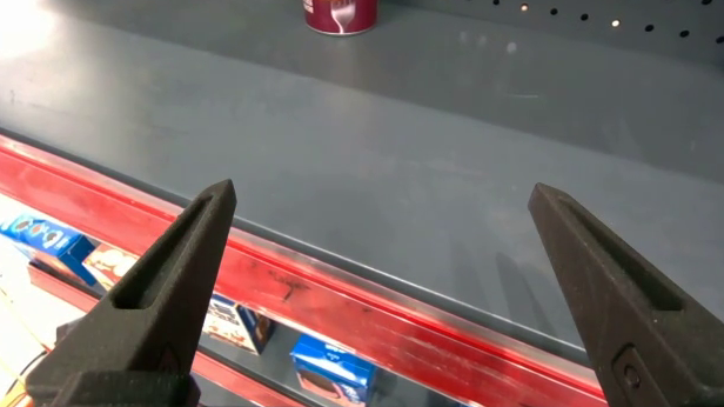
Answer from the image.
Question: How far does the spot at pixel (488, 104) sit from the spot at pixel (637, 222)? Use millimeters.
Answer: About 128 millimeters.

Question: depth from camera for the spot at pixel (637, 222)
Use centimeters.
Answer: About 22 centimeters.

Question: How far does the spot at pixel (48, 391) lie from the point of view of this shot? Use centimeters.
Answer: About 6 centimeters.

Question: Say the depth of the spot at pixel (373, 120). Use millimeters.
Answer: About 277 millimeters.

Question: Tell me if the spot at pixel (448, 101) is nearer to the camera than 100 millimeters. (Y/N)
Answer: N.

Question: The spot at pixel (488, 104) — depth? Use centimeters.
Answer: About 29 centimeters.

